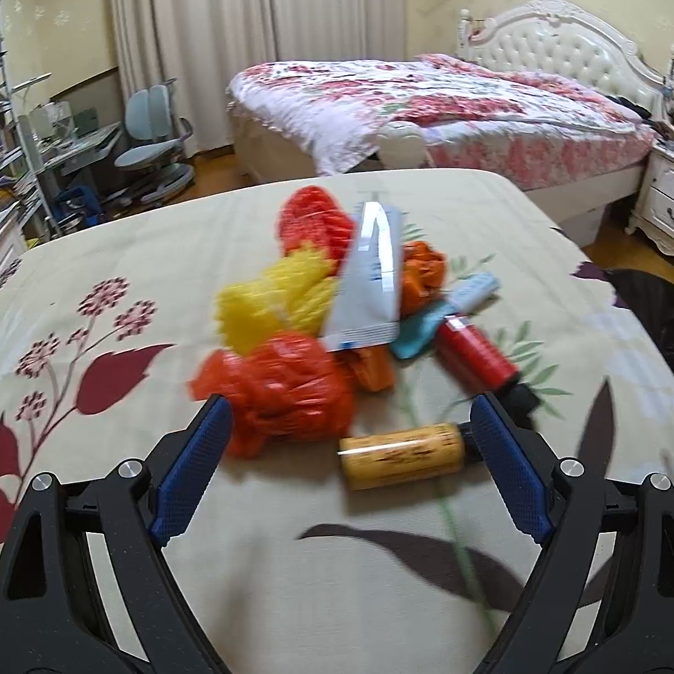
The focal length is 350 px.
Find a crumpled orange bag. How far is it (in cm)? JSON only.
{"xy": [290, 394], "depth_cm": 13.5}
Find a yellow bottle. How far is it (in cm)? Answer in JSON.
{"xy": [402, 456], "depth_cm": 12.9}
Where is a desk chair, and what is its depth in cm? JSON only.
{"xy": [156, 130], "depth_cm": 187.6}
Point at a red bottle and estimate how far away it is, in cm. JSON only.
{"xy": [475, 358], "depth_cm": 16.7}
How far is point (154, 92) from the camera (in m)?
1.69
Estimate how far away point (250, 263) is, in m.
0.27
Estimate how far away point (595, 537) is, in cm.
4.4
